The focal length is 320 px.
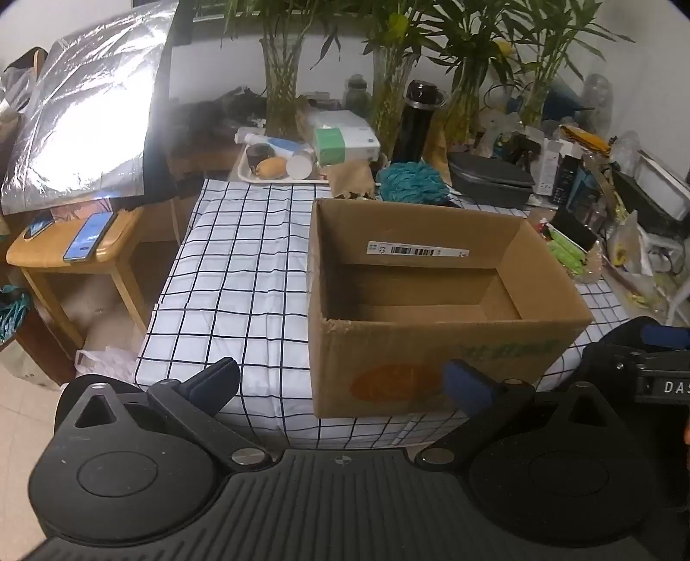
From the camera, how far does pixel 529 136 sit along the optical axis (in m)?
0.713

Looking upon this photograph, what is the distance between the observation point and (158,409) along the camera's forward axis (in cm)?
7.6

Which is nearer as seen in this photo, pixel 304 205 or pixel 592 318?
pixel 592 318

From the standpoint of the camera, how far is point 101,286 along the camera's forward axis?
37.21 inches

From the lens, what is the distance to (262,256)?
1.601ft

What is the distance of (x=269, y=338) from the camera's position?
386 millimetres

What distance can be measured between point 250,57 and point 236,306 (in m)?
1.092

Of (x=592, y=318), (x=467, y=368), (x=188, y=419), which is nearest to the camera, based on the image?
(x=188, y=419)

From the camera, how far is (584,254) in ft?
1.861

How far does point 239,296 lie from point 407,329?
0.282 m

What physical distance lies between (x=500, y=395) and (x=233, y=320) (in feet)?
1.193

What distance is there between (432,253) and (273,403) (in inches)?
10.13

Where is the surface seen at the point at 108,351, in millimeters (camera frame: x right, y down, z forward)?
(-693, 190, 744)

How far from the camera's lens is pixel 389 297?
0.425m

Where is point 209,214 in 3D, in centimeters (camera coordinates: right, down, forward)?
(-24.9, -13.5, 54.9)

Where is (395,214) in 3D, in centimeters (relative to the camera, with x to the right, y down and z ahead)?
(5.6, -7.8, 33.5)

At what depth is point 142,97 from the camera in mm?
502

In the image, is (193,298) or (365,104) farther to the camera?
(365,104)

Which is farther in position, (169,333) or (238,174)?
(238,174)

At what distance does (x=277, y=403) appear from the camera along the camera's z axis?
0.347m

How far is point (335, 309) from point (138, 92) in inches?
25.05

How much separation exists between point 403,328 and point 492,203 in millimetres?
598

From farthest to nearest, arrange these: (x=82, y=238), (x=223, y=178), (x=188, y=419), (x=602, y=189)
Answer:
(x=223, y=178), (x=602, y=189), (x=82, y=238), (x=188, y=419)
